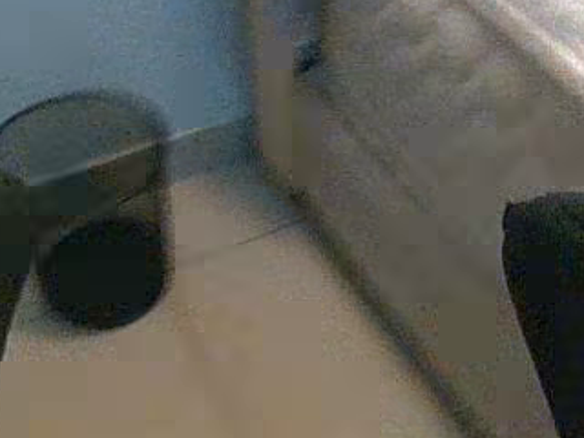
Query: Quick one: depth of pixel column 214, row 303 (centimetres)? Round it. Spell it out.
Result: One hundred one centimetres
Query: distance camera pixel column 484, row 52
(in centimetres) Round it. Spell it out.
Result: Sixty-six centimetres
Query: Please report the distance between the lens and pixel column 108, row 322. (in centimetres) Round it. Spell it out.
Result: Ninety-eight centimetres
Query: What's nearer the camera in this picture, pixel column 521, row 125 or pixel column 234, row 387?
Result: Pixel column 521, row 125
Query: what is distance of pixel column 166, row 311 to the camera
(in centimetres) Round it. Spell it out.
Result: One hundred one centimetres
